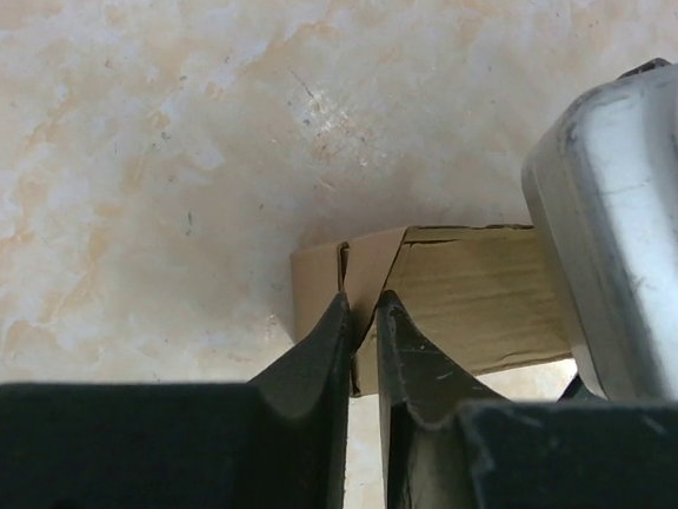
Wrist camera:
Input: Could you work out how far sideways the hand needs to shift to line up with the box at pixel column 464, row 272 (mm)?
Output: 34 mm to the right
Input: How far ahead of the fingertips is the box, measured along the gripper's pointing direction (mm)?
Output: About 24 mm
